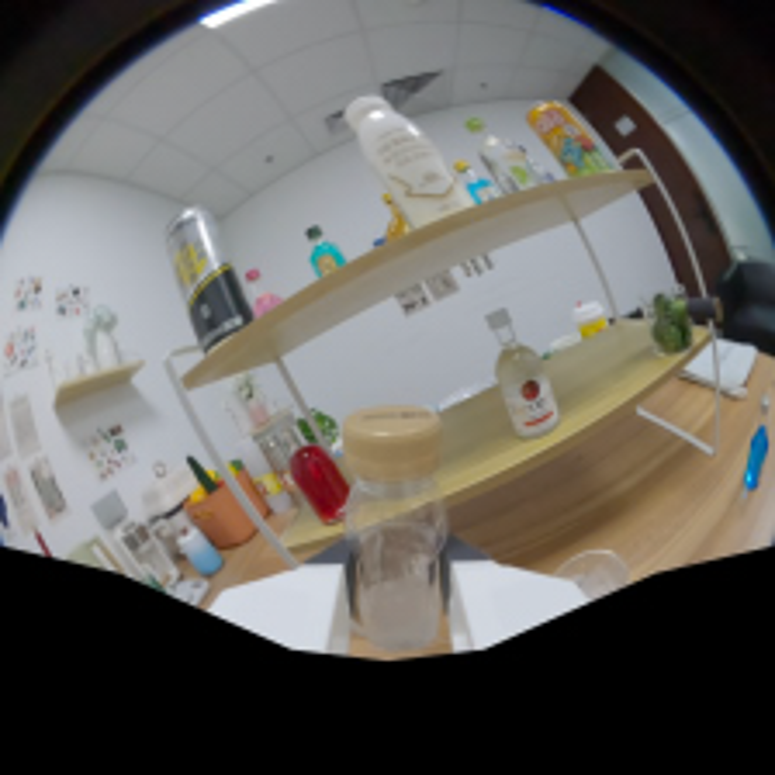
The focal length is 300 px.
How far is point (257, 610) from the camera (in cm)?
5.8
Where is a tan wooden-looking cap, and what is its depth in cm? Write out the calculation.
Location: (382, 441)
Endpoints: (344, 442), (437, 442)
Size in pixels = 437 - 344 = 93 px
Real size: about 2.9 cm
Depth = focal length * real size / size in pixels = 300 * 2.9 / 93 = 9.4 cm
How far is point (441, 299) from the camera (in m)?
1.937
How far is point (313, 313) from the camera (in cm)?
21.7
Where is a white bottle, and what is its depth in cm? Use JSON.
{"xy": [416, 178], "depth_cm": 16.7}
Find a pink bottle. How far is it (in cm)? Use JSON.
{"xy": [261, 302], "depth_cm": 31.8}
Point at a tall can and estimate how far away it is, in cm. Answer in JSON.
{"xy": [212, 295], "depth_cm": 20.1}
